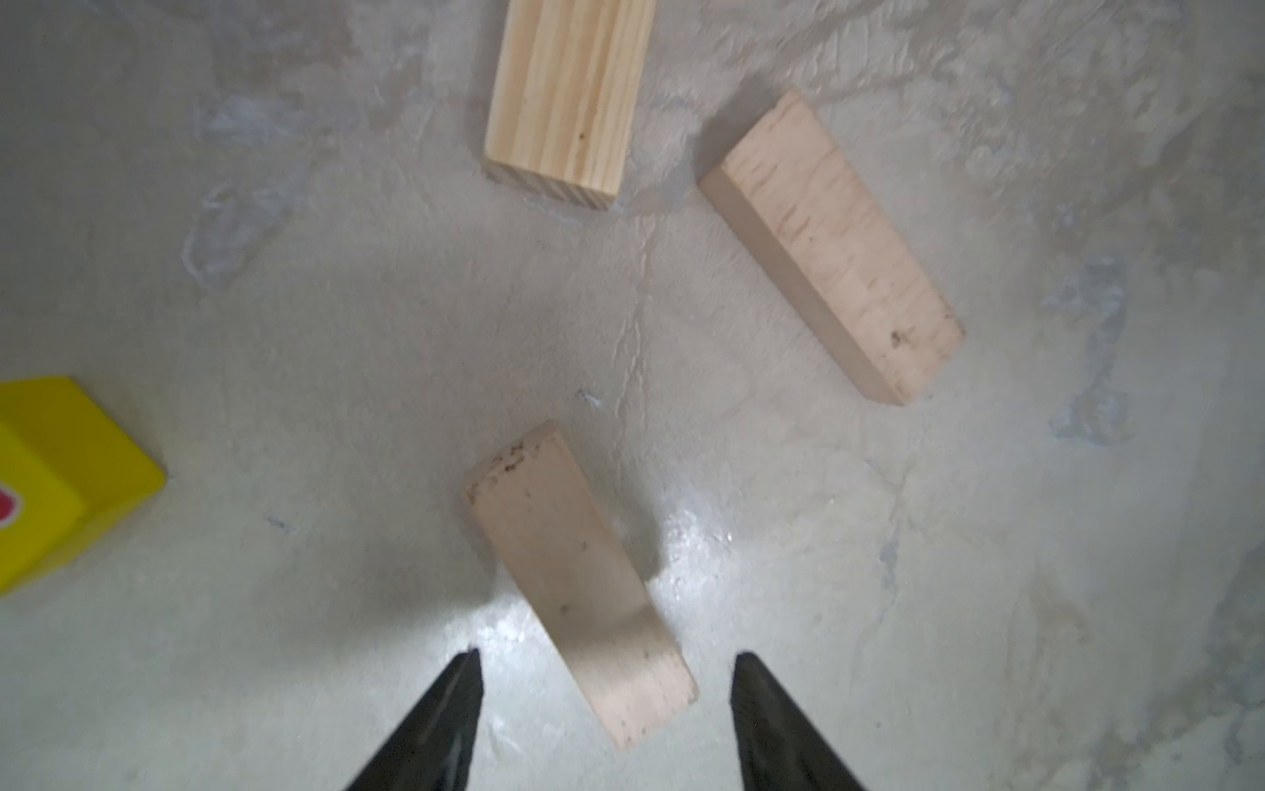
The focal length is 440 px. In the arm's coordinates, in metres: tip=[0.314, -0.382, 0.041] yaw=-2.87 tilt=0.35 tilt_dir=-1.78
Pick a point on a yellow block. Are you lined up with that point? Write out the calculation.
Yellow block: at (85, 449)
Spot straight below the gripper: (595, 602)
Error right in the image ≈ -0.100 m
Error up in the image ≈ 0.039 m
Image right, in the arm's axes = (cos(yaw), sin(yaw)) = (cos(-2.87), sin(-2.87)) = (-0.963, -0.268)
Image up, in the arm's axes = (-sin(yaw), cos(yaw)) = (0.268, -0.963)
Move = error right · image right + error up · image up = -0.100 · (-0.963, -0.268) + 0.039 · (0.268, -0.963) = (0.107, -0.011) m
New position = tip + move = (0.314, -0.382) + (0.107, -0.011) = (0.421, -0.393) m
Distance to move = √(0.107² + (-0.011)²) = 0.108 m
Lined up (within 0.02 m)? 0.108 ≥ 0.02, so no
